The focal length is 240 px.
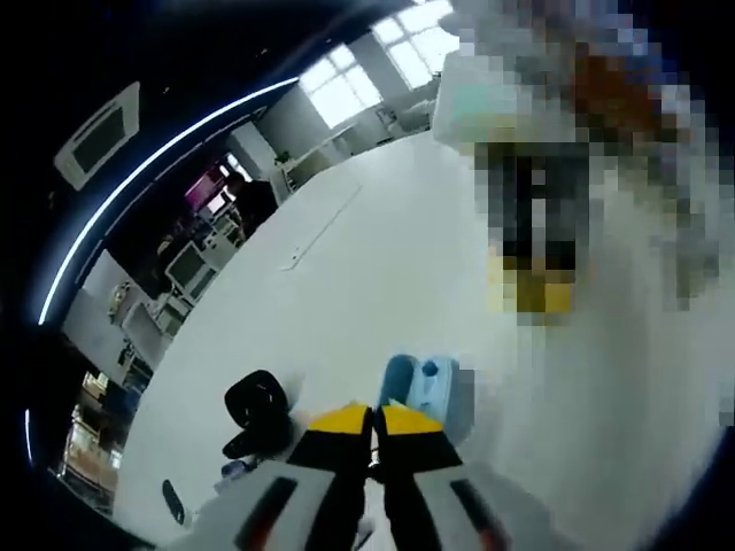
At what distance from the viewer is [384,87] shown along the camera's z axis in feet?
10.742

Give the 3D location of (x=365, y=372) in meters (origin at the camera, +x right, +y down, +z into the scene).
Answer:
(-0.007, 0.079, 0.226)

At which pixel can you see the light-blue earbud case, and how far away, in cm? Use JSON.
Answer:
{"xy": [427, 389], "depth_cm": 12.7}

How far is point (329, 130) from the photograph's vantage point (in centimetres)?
444.4

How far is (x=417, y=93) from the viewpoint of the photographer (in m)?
3.128

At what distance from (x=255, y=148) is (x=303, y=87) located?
78.05 inches

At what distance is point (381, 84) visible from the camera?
3226 mm

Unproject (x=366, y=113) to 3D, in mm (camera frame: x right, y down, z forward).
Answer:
(-114, -3518, 3873)

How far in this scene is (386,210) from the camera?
43.3 centimetres

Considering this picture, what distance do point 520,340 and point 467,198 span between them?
0.246m

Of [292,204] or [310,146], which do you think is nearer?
[292,204]

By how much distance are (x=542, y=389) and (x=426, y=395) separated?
9.4 cm

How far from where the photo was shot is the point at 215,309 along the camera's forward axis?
0.603m

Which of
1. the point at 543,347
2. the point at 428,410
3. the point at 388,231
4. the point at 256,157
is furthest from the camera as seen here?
the point at 256,157

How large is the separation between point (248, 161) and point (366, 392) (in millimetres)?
6510

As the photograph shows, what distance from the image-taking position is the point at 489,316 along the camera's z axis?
198 mm

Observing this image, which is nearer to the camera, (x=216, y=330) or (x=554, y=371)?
(x=554, y=371)

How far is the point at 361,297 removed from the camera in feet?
0.997
